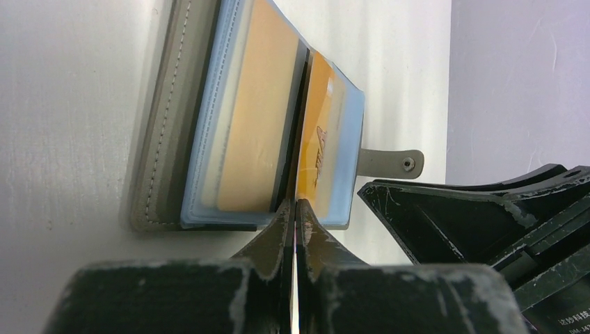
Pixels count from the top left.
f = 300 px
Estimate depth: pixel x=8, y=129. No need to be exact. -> 72 millimetres
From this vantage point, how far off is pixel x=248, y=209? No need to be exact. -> 126 millimetres
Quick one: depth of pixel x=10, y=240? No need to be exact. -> 74 millimetres
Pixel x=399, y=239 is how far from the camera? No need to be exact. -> 191 millimetres
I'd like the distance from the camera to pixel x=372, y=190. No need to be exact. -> 198 millimetres
